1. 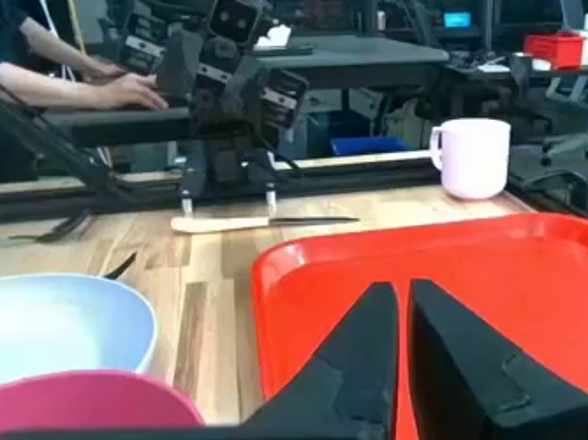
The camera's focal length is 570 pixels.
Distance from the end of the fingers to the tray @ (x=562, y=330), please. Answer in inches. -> ~14.7 inches
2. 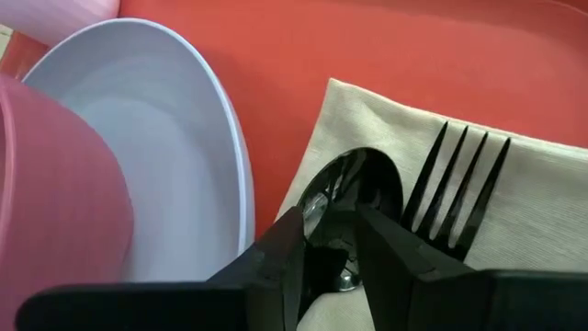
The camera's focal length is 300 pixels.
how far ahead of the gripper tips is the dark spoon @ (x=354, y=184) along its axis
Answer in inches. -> ~0.7 inches
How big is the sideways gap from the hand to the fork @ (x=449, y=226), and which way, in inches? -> Right: 1.8 inches
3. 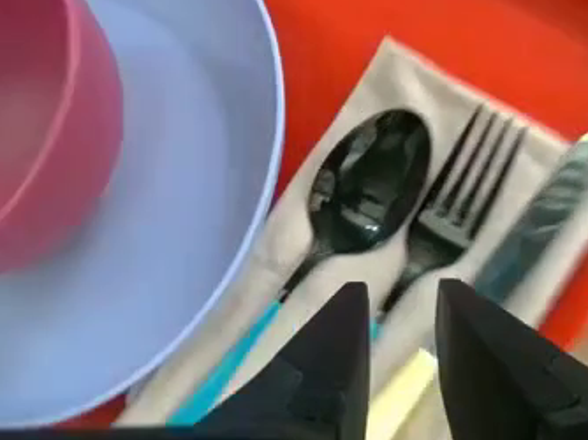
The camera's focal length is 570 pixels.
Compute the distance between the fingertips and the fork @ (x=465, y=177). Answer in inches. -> ~5.1 inches
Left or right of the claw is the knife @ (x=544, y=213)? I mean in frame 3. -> Right
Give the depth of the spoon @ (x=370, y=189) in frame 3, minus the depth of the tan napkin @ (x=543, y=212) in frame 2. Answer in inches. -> 4.9 inches
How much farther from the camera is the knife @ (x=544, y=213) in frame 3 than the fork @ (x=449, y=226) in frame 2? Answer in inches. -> 4.0 inches
